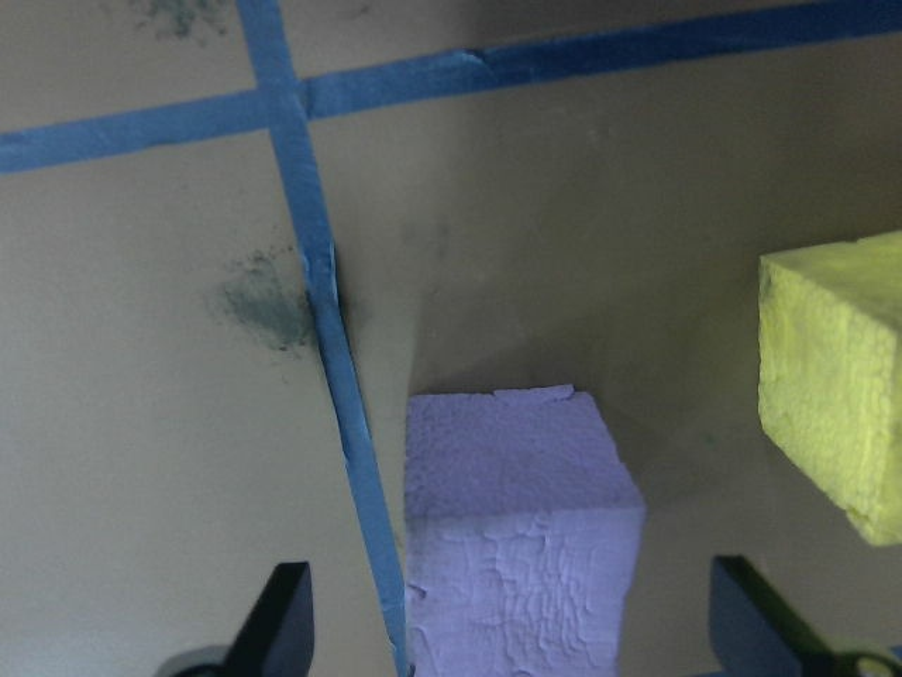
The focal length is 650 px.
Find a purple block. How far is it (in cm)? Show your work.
Location: (515, 542)
Edges: (406, 531), (641, 531)
Apparent size = 641 − 406 = 235 px
Physical size ≈ 5.5 cm
Depth = focal length × physical size ÷ apparent size = 650 × 5.5 ÷ 235 = 15.2 cm
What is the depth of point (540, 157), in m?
0.176
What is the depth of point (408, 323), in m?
0.194
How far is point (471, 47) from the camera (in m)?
0.165
